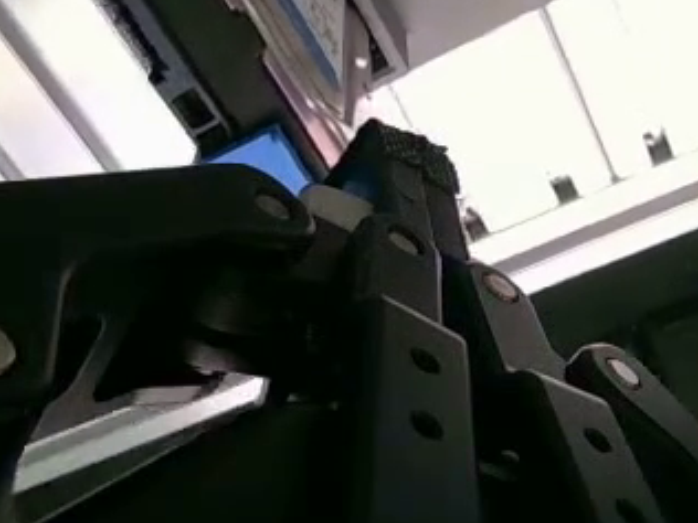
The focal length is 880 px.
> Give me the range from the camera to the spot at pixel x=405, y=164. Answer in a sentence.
The spot at pixel x=405, y=164 appears at a camera distance of 148 mm.
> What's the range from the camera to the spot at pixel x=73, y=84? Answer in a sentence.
The spot at pixel x=73, y=84 appears at a camera distance of 340 mm.
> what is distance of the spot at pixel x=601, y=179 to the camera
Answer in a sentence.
In camera coordinates, the spot at pixel x=601, y=179 has a depth of 359 mm.
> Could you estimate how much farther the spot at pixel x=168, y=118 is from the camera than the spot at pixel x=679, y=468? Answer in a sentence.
Along the viewing axis, the spot at pixel x=168, y=118 lies beyond the spot at pixel x=679, y=468 by 240 mm.
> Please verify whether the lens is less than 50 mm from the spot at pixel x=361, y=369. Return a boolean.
false
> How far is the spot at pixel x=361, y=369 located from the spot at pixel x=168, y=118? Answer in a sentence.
The straight-line distance between the spot at pixel x=361, y=369 and the spot at pixel x=168, y=118 is 277 mm.
